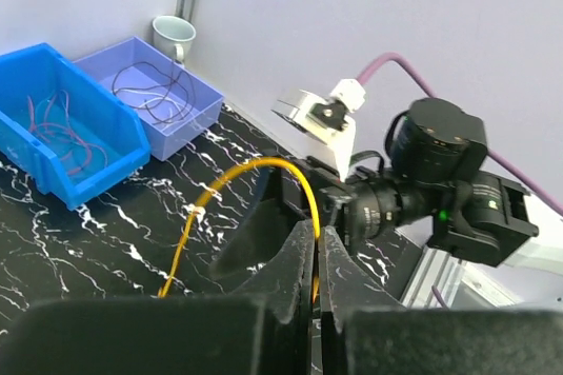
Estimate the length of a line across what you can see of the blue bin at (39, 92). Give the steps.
Physical size: about 17.0 cm
Edge pixels: (15, 163), (94, 82)
Apparent size = sqrt((94 - 15)^2 + (163 - 82)^2) = 113 px
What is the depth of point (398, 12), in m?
0.690
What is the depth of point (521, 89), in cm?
66.1
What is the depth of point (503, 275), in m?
0.869
